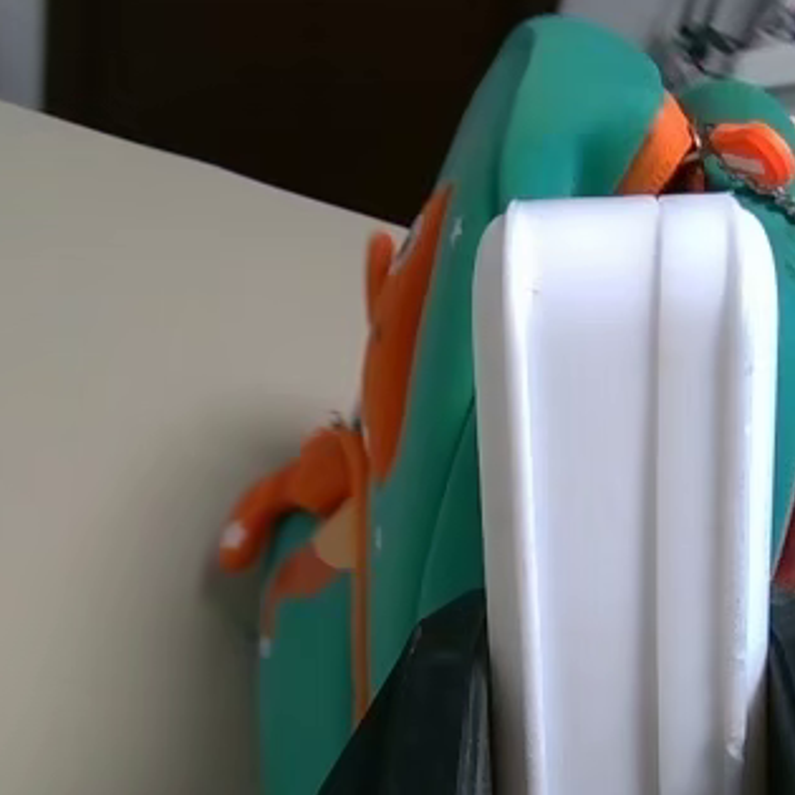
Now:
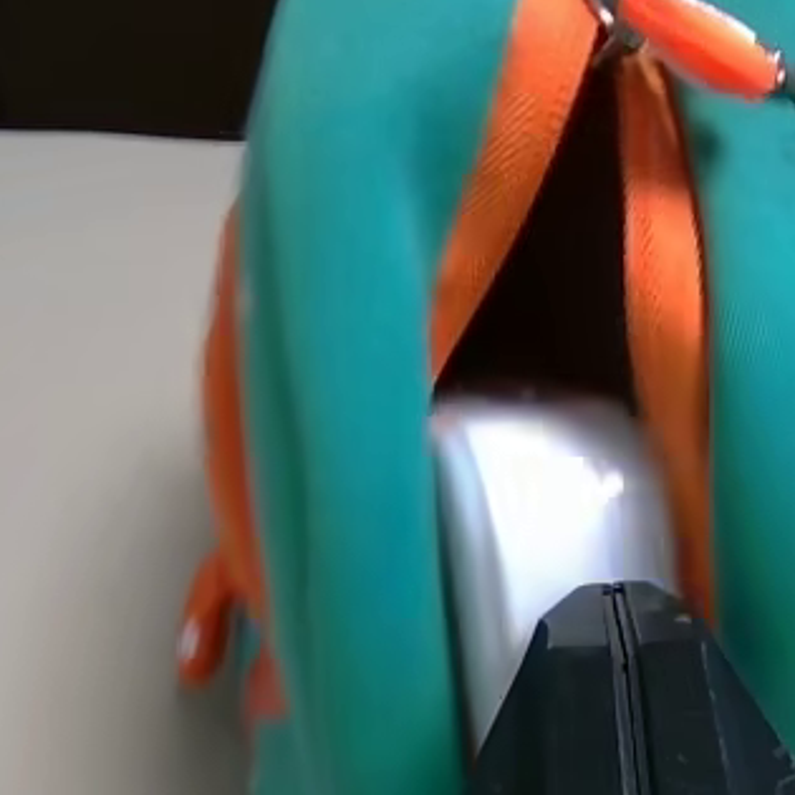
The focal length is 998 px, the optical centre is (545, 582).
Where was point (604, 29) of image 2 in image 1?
[694, 146]
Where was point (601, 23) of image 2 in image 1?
[693, 143]
